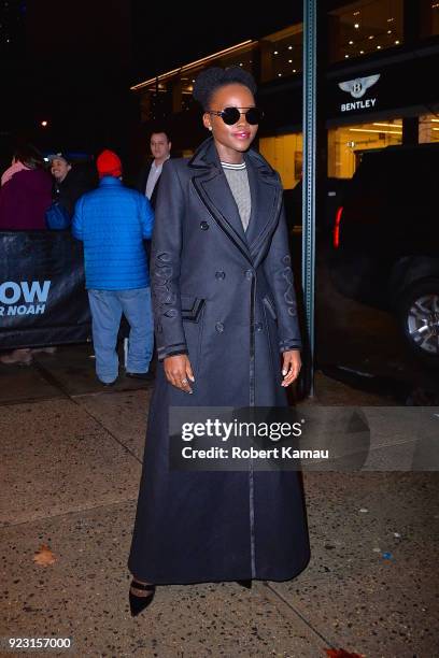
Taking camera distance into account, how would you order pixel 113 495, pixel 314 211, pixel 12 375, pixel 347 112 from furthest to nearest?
pixel 347 112
pixel 12 375
pixel 314 211
pixel 113 495

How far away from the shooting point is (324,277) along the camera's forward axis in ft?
43.1

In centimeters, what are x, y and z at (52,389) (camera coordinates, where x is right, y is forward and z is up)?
(-152, 602, -55)

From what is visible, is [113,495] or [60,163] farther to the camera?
[60,163]

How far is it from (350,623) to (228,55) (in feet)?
90.2

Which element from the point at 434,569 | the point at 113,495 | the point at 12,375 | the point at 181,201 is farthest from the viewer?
the point at 12,375

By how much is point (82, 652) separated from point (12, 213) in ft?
17.2

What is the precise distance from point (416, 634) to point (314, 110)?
13.1ft

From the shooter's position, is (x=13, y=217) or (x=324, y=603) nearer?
(x=324, y=603)

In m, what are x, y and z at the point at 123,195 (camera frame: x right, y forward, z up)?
(-0.82, 5.66, 1.14)

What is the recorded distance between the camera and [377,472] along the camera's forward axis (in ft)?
14.1

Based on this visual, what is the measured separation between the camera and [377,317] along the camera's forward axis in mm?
9484

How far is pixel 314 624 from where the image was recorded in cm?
279

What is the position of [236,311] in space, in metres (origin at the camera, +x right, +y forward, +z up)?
(0.07, 2.68, 0.07)

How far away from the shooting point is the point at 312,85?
532cm

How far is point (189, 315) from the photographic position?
2668 mm

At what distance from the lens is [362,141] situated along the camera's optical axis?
22594 mm

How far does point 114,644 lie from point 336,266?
6.21 metres

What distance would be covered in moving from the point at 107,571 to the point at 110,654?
0.60 m

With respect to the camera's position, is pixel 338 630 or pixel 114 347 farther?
pixel 114 347

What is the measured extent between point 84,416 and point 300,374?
1.84 m

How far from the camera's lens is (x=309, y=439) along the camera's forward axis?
480 centimetres

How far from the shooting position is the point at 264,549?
2797 mm
